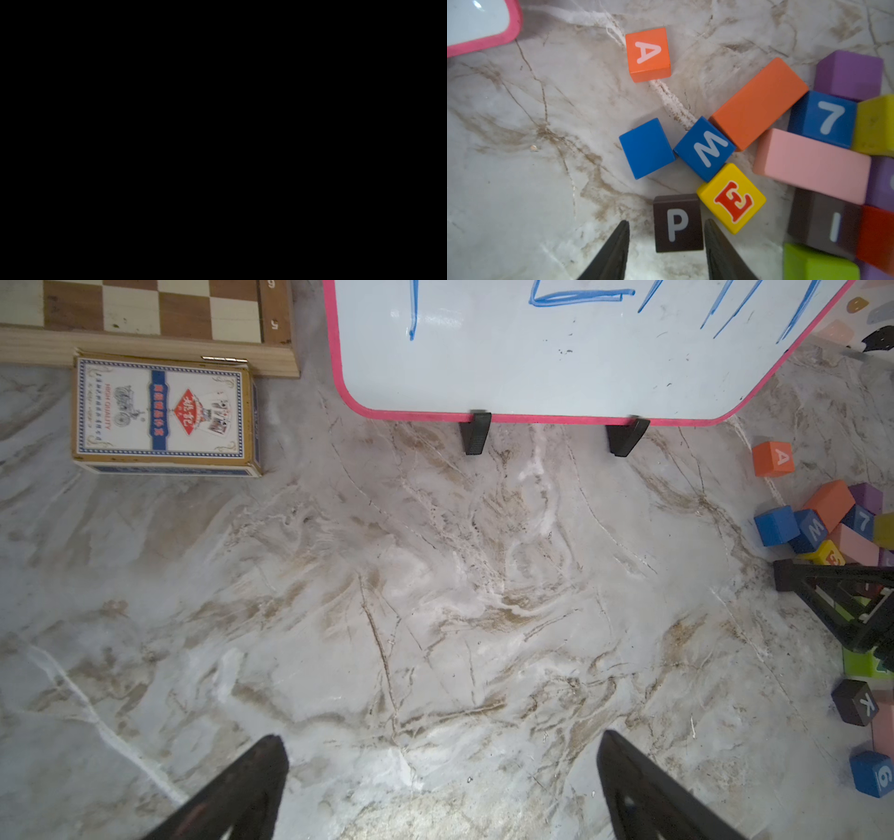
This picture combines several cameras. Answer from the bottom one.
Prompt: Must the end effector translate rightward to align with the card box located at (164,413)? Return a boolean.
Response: False

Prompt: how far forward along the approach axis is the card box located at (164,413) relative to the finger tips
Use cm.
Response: That'd be 13.8 centimetres.

